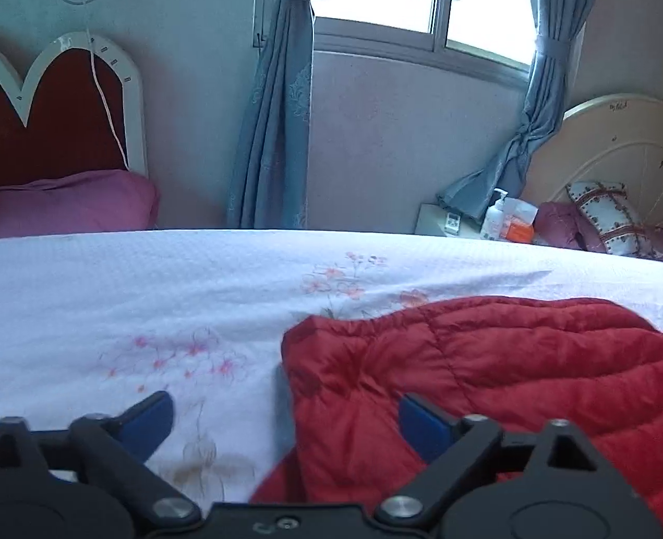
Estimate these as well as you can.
**Question:** Give the pixel coordinates of the white flowered bedsheet. If it isn't there, say 'n/a'.
**Answer:** [36, 315]

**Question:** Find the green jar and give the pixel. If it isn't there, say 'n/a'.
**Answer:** n/a

**Question:** How far does the camera sit from the surface at [38, 73]?
**Answer:** approximately 28.5 inches

**Question:** How far is the pump bottle seen at [494, 214] located from the surface at [144, 504]? If it isn't there, say 'n/a'.
**Answer:** approximately 46.8 inches

**Question:** closer to camera: the surface at [354, 192] or the surface at [135, 15]?
**Answer:** the surface at [135, 15]

